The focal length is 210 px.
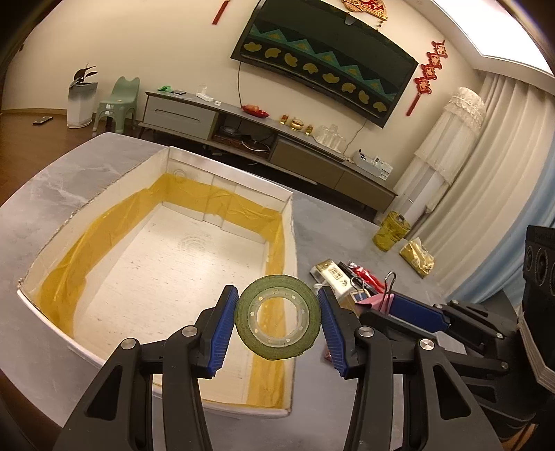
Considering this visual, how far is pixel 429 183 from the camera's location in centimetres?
152.8

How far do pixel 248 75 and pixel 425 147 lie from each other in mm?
1672

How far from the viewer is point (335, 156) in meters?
1.53

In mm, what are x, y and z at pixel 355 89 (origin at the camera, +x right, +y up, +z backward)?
(643, 1196, -1366)

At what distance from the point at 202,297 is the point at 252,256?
0.12 m

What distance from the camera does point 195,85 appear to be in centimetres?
139.7

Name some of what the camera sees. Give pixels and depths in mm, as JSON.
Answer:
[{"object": "green tape roll", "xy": [244, 312], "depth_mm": 109}, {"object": "clip", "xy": [376, 300], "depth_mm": 138}, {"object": "white box", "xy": [288, 223], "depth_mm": 288}]

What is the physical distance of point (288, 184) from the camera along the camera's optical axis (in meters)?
1.79

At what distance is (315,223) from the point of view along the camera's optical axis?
0.55m

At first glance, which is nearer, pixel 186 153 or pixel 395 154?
pixel 186 153

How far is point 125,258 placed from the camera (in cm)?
25.4

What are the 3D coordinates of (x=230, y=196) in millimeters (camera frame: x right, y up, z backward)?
(-78, 64, -347)

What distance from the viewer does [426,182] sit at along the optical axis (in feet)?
5.04

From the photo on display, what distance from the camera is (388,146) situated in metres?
1.77

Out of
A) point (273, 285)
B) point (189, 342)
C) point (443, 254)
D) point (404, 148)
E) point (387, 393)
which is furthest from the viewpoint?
point (404, 148)

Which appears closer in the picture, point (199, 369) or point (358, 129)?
point (199, 369)

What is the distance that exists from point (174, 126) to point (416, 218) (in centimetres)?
229.8

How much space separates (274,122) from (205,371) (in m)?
1.78
